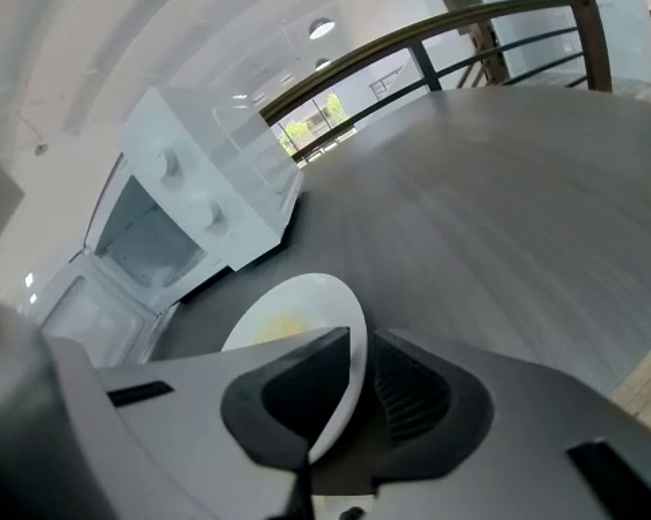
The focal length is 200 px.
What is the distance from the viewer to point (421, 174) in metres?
0.214

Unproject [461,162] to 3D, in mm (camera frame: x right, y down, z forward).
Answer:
(151, -107, 180)

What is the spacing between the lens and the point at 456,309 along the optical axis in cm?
10.3

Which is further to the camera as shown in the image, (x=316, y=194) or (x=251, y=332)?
(x=316, y=194)

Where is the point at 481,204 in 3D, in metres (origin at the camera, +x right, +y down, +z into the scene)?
(0.127, -0.043, 0.132)

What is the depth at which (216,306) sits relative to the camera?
312 mm

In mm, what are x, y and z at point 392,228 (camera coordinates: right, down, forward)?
(63, -29, 183)

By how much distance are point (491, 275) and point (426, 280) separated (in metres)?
0.042

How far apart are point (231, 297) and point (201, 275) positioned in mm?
113

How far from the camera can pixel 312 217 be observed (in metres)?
0.313

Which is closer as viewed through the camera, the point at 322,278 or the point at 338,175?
the point at 322,278

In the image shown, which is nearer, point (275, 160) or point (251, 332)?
point (251, 332)

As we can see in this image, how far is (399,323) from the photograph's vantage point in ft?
0.399

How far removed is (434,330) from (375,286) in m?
0.058

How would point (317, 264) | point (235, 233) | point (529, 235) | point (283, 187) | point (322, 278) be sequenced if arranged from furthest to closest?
point (283, 187) > point (235, 233) > point (317, 264) > point (322, 278) > point (529, 235)

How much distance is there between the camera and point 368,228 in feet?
0.679

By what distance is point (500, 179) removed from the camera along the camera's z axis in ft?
0.431

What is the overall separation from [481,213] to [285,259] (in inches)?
9.11

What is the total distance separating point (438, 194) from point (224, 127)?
0.992ft

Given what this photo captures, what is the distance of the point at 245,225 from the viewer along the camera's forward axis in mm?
253

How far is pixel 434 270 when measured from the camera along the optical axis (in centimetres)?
12.9

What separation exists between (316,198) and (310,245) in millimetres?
145

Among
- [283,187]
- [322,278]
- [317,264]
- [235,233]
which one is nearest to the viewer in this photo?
[322,278]
